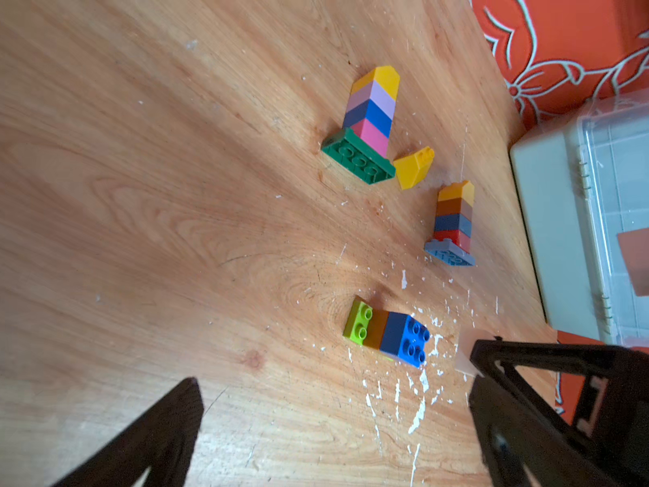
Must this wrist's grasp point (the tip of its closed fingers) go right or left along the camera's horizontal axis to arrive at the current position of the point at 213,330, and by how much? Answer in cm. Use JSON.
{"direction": "left", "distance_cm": 7.2}

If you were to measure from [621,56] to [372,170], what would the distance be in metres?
0.560

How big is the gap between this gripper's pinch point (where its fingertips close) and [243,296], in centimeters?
10.8

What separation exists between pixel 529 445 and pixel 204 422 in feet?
0.553

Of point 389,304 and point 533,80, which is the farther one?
point 533,80

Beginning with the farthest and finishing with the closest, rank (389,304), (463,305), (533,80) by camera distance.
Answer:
(533,80) → (463,305) → (389,304)

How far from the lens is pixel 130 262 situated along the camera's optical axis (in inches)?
5.93

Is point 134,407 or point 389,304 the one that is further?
point 389,304

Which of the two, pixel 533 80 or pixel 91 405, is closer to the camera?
pixel 91 405

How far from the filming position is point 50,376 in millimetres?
131

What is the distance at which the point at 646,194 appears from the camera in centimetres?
39.2

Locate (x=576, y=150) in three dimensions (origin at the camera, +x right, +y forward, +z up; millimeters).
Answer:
(403, 417, 139)

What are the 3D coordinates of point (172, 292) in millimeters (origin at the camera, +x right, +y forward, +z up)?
(-88, 162, -26)

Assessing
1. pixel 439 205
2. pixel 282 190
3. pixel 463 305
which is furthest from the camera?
pixel 463 305

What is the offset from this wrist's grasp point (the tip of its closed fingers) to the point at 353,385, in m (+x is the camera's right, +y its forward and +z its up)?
(0.023, 0.145, -0.068)

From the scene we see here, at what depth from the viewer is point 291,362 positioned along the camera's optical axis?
0.205 m

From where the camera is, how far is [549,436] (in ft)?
0.211

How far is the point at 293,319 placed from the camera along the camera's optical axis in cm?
20.8

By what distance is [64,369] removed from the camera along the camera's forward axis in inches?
5.27

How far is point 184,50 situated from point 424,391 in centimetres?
35.9

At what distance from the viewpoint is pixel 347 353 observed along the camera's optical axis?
23.9 cm

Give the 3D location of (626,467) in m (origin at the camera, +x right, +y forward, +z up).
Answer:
(0.131, 0.117, -0.091)

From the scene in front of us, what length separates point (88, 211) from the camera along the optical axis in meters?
0.141

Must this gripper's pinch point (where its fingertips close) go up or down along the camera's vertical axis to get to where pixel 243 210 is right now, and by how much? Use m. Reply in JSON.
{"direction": "up", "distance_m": 0.069}

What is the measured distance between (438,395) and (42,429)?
1.093ft

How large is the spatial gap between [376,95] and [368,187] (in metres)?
0.076

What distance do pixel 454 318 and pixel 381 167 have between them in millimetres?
225
